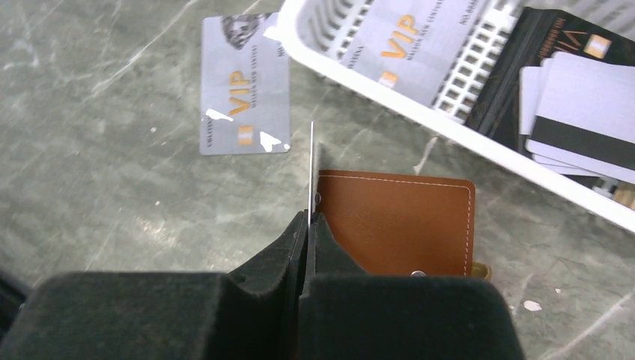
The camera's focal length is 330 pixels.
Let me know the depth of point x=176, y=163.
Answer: 19.3 centimeters.
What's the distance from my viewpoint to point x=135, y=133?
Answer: Point x=135, y=133 sits about 19.7 centimeters away.
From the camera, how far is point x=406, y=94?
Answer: About 17.5 centimeters from the camera.
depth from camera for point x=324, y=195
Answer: About 17.3 centimeters.
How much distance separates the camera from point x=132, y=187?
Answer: Point x=132, y=187 sits about 19.4 centimeters away.
